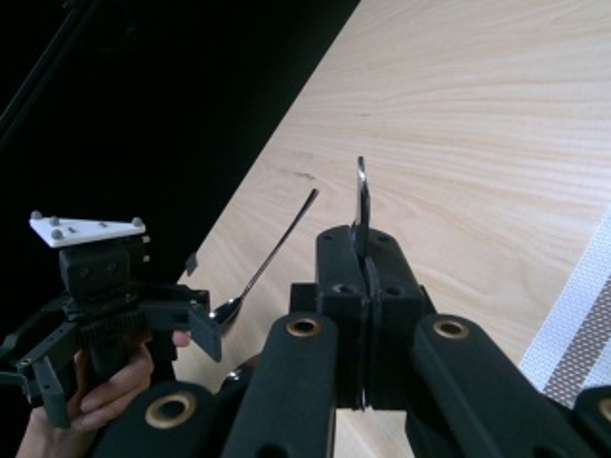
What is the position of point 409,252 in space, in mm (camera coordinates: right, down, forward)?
(69, 16, 273)

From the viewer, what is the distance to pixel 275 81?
1199 millimetres

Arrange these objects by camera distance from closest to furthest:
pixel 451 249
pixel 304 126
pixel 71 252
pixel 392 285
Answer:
pixel 392 285 → pixel 451 249 → pixel 71 252 → pixel 304 126

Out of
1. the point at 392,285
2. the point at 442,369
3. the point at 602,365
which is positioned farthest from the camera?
the point at 602,365

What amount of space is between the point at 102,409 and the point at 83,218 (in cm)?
87.8

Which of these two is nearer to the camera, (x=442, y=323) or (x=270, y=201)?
(x=442, y=323)

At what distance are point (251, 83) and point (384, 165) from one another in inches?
36.39

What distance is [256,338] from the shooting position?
1.200 ft

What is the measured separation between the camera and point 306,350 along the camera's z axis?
66 mm

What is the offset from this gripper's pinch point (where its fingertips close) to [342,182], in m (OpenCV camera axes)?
(0.024, -0.050, 0.274)

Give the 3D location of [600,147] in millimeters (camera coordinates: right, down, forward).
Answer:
(148, -41, 205)

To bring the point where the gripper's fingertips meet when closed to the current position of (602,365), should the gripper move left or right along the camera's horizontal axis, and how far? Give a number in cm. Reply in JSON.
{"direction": "right", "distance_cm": 10.5}

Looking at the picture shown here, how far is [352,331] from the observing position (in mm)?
80

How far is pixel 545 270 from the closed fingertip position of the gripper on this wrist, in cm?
13.4

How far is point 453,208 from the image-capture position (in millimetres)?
262

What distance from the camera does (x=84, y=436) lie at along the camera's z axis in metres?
0.332

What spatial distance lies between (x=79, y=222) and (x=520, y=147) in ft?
1.003

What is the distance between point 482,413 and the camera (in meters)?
0.052

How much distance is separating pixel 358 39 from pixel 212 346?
17.76 inches

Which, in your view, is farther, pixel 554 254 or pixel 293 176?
pixel 293 176

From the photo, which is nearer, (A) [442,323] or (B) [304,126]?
(A) [442,323]

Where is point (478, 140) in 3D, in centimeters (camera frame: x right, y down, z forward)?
(11.6, -6.0, 27.7)

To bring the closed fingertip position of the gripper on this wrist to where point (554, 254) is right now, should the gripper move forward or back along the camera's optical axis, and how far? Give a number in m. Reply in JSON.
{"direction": "forward", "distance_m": 0.084}

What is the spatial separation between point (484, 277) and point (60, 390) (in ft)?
0.756

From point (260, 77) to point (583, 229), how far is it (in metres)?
1.108

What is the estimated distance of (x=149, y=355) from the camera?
339mm

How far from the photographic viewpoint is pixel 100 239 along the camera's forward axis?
0.947 ft
